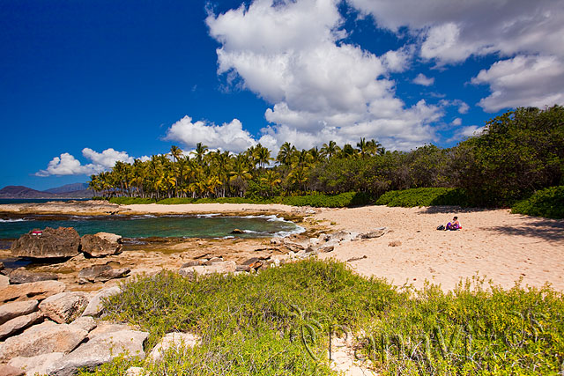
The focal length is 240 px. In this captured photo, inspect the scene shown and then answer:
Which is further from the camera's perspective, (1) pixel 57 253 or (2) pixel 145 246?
(2) pixel 145 246

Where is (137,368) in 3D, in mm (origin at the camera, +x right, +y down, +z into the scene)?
(-1899, 2381, 3178)

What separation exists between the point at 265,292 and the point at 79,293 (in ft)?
17.4

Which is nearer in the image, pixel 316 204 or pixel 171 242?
pixel 171 242

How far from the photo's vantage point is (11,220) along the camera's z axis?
36.5 m

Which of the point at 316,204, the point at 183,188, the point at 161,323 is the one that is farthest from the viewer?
the point at 183,188

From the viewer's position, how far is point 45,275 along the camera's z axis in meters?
10.1

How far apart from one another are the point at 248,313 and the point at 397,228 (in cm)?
1632

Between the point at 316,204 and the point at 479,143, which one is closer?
the point at 479,143

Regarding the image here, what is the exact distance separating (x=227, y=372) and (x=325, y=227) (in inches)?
870

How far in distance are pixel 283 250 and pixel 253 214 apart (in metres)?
26.0

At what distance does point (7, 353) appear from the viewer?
12.9 feet

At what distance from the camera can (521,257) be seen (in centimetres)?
826

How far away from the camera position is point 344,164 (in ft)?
140

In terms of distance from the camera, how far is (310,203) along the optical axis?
45000 millimetres

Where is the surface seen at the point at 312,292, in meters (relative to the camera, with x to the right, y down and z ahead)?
(0.69, 2.38, 5.48)

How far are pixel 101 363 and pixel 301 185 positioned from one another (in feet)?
192

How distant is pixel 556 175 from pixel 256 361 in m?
26.5

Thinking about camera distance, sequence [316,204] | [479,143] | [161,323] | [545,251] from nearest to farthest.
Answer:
[161,323] → [545,251] → [479,143] → [316,204]

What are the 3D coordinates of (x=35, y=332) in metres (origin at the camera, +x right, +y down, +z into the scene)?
(-4.35, 2.55, 4.25)

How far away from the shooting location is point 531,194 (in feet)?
59.9

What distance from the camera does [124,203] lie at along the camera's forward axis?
64062 mm

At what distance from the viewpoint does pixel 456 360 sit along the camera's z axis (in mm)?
3029
